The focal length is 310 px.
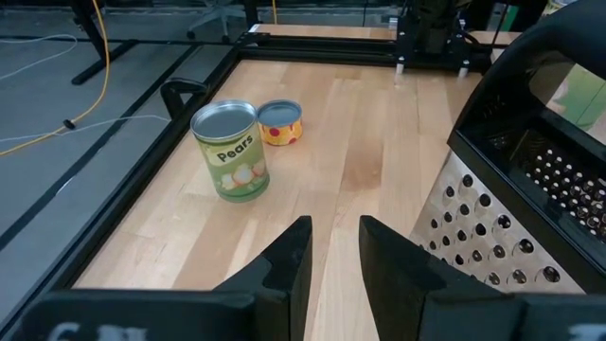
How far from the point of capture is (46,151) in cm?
171.4

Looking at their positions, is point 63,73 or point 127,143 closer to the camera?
point 127,143

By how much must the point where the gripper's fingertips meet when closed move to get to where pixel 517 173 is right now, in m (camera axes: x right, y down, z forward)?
(0.082, -0.019, 0.022)

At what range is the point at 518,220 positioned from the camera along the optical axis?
0.128 meters

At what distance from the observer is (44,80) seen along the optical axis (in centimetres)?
228.7

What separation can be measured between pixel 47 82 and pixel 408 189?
2879mm

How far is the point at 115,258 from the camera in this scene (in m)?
0.313

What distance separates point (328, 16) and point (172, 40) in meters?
1.433

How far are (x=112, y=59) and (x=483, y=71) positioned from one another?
9.272 feet

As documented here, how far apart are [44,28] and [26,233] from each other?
2743mm

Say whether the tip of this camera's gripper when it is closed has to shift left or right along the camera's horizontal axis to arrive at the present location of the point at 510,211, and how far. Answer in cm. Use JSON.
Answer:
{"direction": "right", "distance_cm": 7.9}

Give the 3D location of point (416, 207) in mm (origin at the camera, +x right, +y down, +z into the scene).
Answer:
(123, 38, 341)

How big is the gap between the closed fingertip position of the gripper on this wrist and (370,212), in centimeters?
23.9

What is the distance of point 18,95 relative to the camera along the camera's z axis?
2147mm

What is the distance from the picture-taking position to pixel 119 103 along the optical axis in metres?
2.018

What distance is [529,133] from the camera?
0.159 metres

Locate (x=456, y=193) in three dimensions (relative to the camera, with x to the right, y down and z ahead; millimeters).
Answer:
(81, 11, 164)

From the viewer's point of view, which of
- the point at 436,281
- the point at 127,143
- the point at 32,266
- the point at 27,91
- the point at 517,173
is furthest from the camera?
the point at 27,91

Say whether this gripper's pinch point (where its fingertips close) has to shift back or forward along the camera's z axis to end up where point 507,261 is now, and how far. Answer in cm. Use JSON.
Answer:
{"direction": "forward", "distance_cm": 3.0}

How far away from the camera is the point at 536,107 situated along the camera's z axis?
0.152m

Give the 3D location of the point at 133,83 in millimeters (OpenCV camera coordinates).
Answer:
(-1250, -649, 2200)

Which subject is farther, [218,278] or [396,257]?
[218,278]

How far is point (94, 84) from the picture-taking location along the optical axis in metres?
2.210

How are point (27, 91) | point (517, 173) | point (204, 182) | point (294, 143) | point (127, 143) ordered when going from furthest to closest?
point (27, 91), point (127, 143), point (294, 143), point (204, 182), point (517, 173)

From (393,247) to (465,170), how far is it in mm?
98

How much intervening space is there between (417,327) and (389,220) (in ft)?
0.914

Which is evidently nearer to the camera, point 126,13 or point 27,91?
point 27,91
